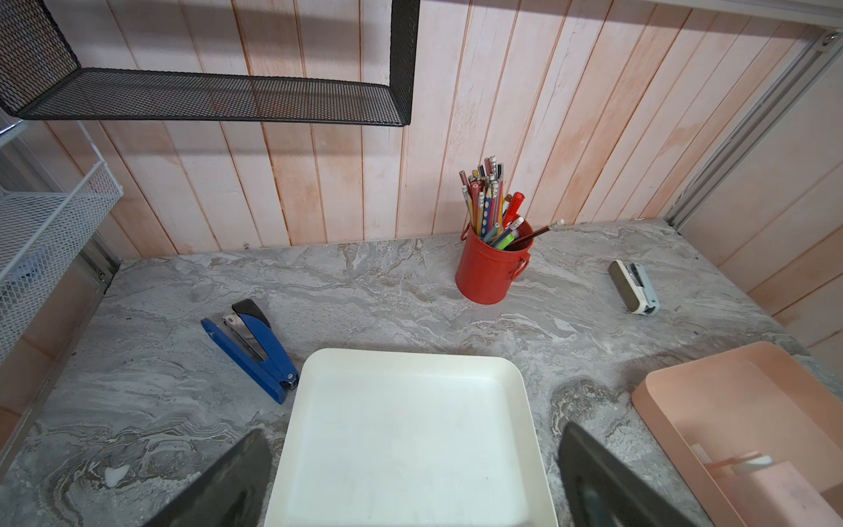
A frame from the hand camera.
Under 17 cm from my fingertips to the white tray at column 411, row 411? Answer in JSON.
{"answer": false}
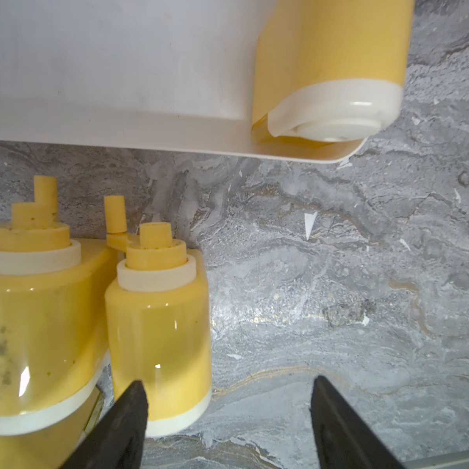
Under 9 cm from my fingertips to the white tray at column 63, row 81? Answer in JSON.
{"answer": false}
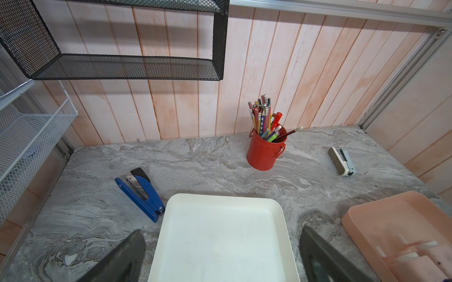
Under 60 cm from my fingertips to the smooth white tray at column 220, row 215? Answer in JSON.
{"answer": true}
